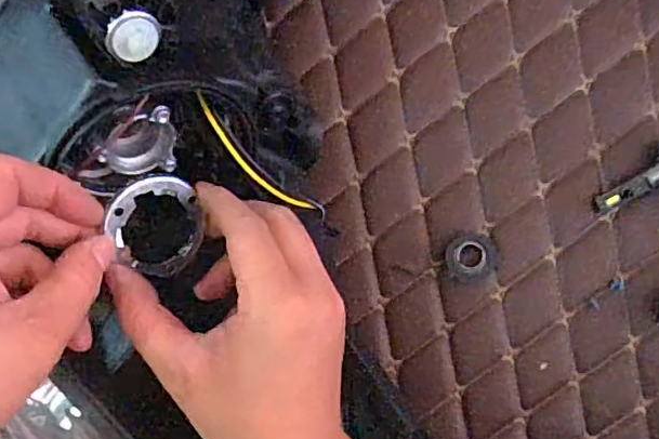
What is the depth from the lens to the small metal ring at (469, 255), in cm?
43.4
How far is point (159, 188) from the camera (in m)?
0.293
